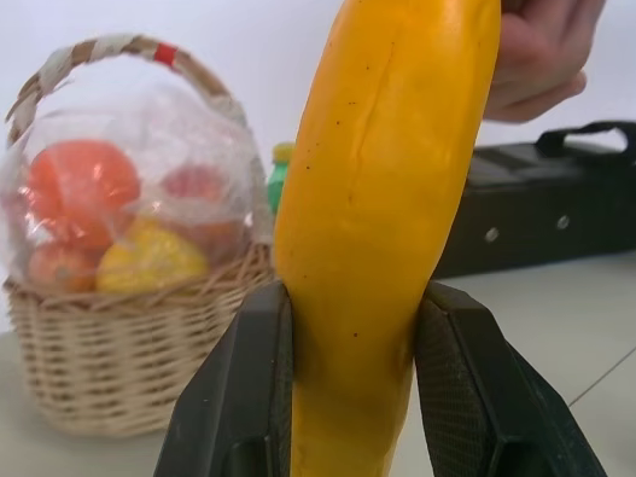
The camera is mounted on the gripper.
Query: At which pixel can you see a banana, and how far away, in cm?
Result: x=385, y=207, 8 cm
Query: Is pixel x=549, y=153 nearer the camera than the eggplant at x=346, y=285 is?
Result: There isn't an eggplant in this view.
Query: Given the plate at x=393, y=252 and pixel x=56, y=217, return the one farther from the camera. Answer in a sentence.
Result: I can't spot any plate.
